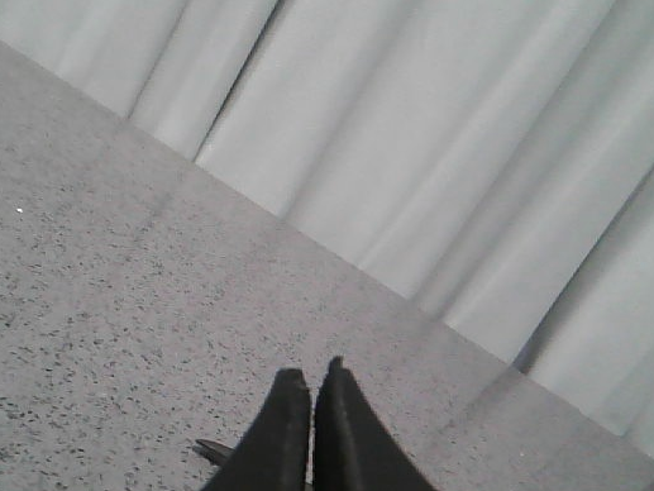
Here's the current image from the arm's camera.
1. Does the spot at (80, 76) appear closer to the camera than the spot at (290, 456) in this picture?
No.
2. Does the spot at (410, 484) appear closer to the camera than the spot at (579, 158) in this picture?
Yes.
3. Does the spot at (170, 414) appear closer to the camera than the spot at (13, 209) in this picture?
Yes.
4. Please report the distance between the lens and the spot at (406, 58).
About 59.5 cm.
5. Distance from the spot at (579, 158) to the spot at (80, 76)?
About 47.1 cm.
6. Please determine how far apart the spot at (406, 58) and the spot at (410, 484) are.
About 56.2 cm.
